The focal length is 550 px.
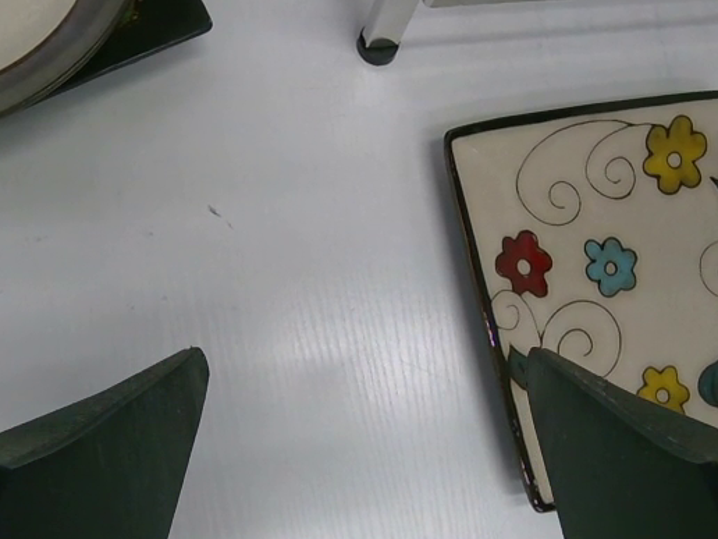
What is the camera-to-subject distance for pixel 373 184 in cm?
30.5

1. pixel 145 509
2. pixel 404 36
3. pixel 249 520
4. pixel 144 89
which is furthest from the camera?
pixel 404 36

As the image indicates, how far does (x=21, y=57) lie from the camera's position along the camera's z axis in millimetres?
243

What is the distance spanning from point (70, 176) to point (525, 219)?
0.787ft

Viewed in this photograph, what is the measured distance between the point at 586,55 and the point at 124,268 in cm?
30.4

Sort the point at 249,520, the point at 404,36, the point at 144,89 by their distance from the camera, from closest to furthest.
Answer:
the point at 249,520
the point at 144,89
the point at 404,36

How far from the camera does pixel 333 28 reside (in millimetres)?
316

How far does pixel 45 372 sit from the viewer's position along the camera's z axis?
25.7cm

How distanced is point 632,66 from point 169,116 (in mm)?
289

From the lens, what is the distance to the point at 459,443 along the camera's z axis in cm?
29.0

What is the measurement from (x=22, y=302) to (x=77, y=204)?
0.177 ft

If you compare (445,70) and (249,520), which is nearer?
(249,520)

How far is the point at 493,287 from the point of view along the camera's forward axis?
291 millimetres

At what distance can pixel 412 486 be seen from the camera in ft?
0.922

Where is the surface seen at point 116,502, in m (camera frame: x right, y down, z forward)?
(-0.044, 0.042, 0.096)

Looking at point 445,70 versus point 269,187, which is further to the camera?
point 445,70

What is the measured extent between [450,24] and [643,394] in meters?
0.245

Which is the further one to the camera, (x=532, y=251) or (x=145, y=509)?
(x=532, y=251)

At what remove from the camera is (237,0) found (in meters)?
0.307

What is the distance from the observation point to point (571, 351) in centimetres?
30.0

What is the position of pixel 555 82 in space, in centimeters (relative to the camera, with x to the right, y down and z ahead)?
(12.2, -11.5, 34.0)

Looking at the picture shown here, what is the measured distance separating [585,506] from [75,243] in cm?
25.4

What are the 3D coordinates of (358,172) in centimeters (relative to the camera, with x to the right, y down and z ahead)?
(0.0, -5.3, 30.5)
